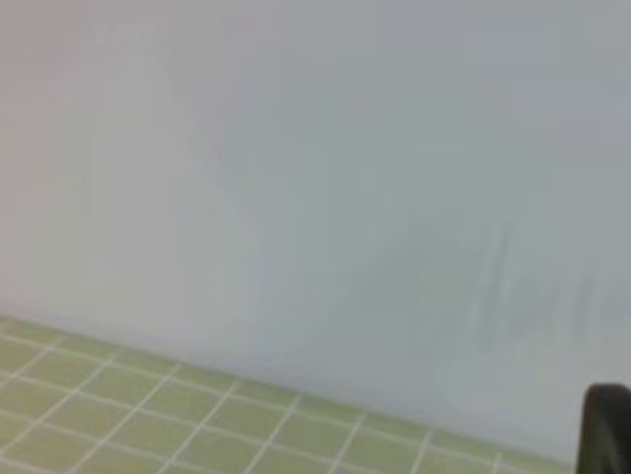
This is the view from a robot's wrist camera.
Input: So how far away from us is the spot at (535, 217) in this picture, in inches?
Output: 20.9
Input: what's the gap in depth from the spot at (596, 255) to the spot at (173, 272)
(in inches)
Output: 4.3
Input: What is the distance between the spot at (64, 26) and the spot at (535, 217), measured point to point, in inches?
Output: 12.7
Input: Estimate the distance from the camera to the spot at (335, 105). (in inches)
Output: 21.4
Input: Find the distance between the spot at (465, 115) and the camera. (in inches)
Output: 20.5
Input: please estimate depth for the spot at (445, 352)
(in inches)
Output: 23.0
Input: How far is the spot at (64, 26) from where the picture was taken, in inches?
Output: 23.0
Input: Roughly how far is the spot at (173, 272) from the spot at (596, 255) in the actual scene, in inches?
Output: 11.4
